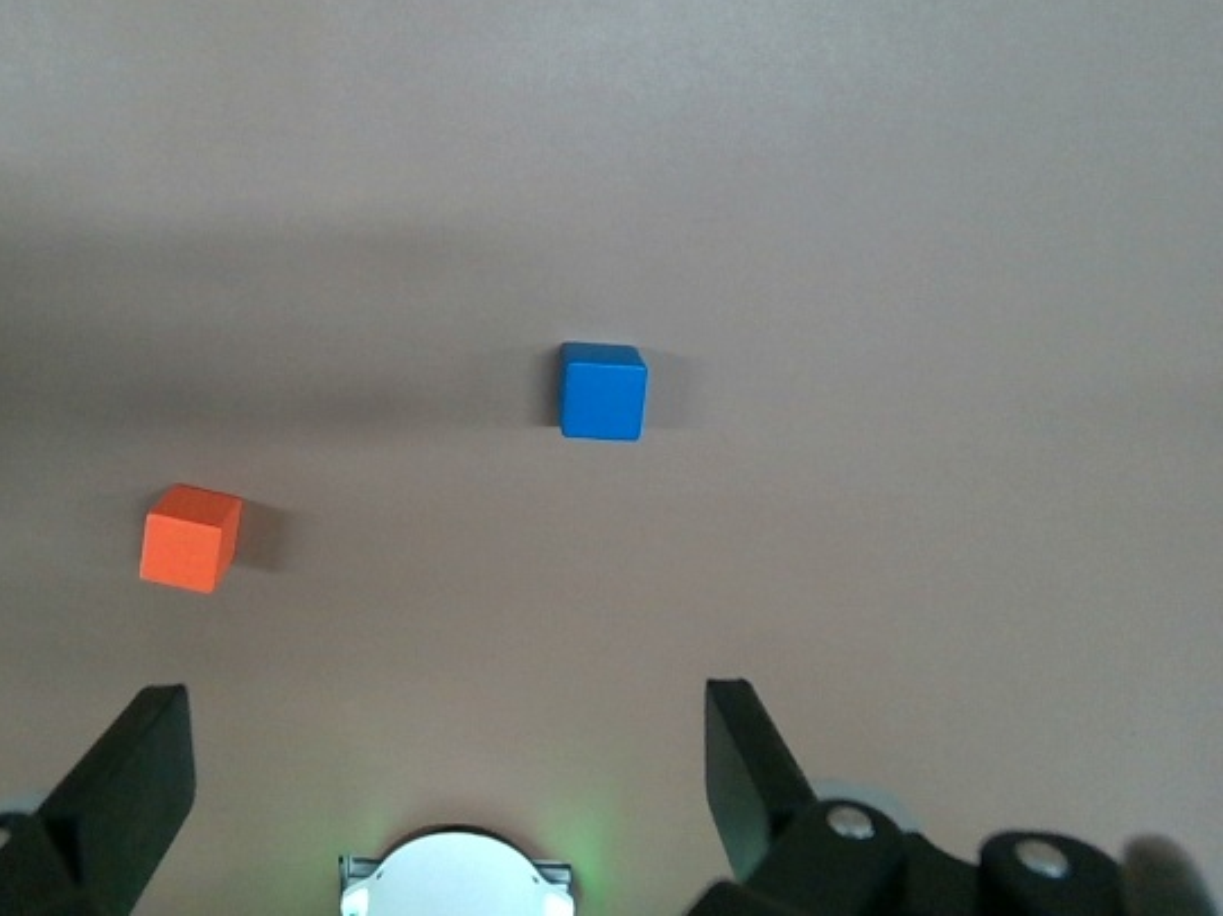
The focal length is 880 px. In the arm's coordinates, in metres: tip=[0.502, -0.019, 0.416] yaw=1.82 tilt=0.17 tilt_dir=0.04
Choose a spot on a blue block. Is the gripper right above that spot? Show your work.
Blue block: pixel (603, 391)
Spot straight below the gripper: (505, 291)
Offset right in the picture ≈ 0.061 m
Offset up in the picture ≈ -0.054 m
Picture right, in the arm's axes = (cos(yaw), sin(yaw)) = (cos(1.82), sin(1.82)) = (-0.247, 0.969)
Picture up, in the arm's axes = (-sin(yaw), cos(yaw)) = (-0.969, -0.247)
Move = offset right · picture right + offset up · picture up = 0.061 · (-0.247, 0.969) + (-0.054) · (-0.969, -0.247) = (0.037, 0.072) m
New position = tip + move = (0.502, -0.019) + (0.037, 0.072) = (0.539, 0.053) m
Distance to move = √(0.037² + 0.072²) = 0.081 m
Lined up (within 0.02 m)? 0.081 ≥ 0.02, so no
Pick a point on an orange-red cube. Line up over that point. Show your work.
Orange-red cube: pixel (190, 540)
Spot straight below the gripper: (505, 291)
Offset right in the picture ≈ -0.205 m
Offset up in the picture ≈ -0.153 m
Picture right, in the arm's axes = (cos(yaw), sin(yaw)) = (cos(1.82), sin(1.82)) = (-0.247, 0.969)
Picture up, in the arm's axes = (-sin(yaw), cos(yaw)) = (-0.969, -0.247)
Move = offset right · picture right + offset up · picture up = -0.205 · (-0.247, 0.969) + (-0.153) · (-0.969, -0.247) = (0.199, -0.161) m
New position = tip + move = (0.502, -0.019) + (0.199, -0.161) = (0.701, -0.180) m
Distance to move = √(0.199² + (-0.161)²) = 0.256 m
Lined up before moving (within 0.02 m)? 0.256 ≥ 0.02, so no
